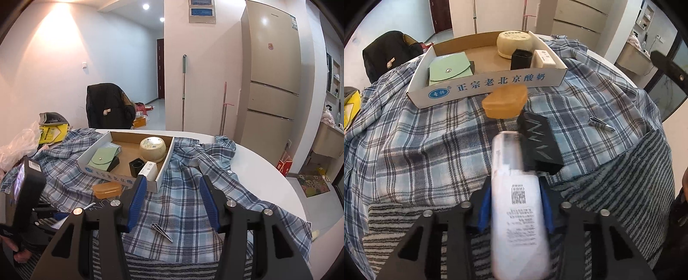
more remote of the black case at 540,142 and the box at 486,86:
the box
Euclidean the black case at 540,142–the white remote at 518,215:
6 cm
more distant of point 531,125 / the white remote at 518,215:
point 531,125
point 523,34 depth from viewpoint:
20 cm
